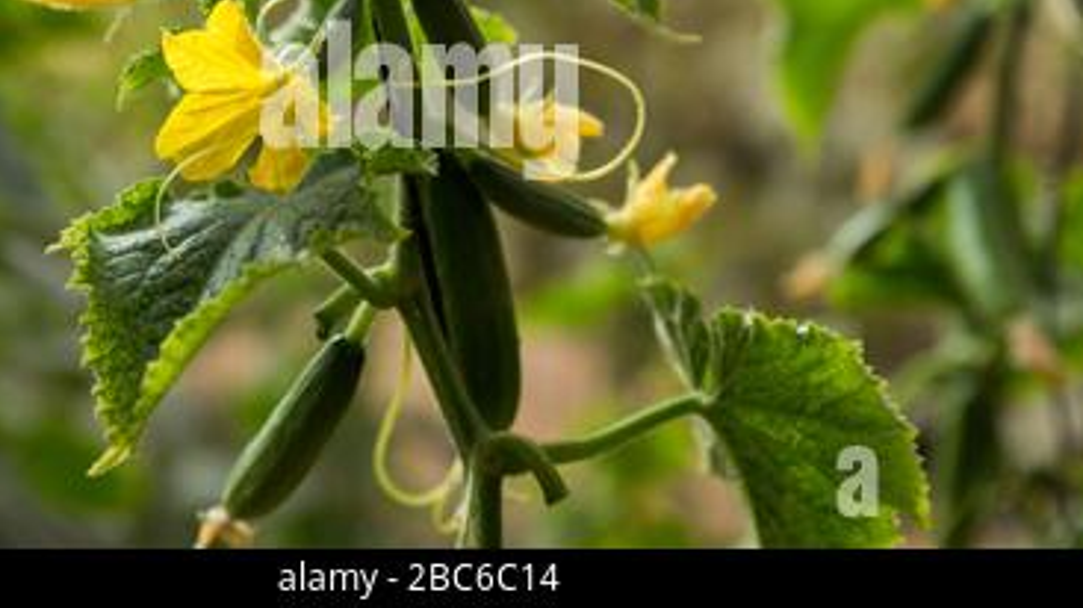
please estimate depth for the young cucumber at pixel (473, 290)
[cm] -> 82.0 cm
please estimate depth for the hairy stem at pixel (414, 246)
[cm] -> 83.0 cm
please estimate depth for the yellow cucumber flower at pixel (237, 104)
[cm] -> 77.9 cm
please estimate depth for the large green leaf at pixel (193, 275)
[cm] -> 77.6 cm
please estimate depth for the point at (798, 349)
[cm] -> 84.2 cm
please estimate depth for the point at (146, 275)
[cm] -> 77.9 cm
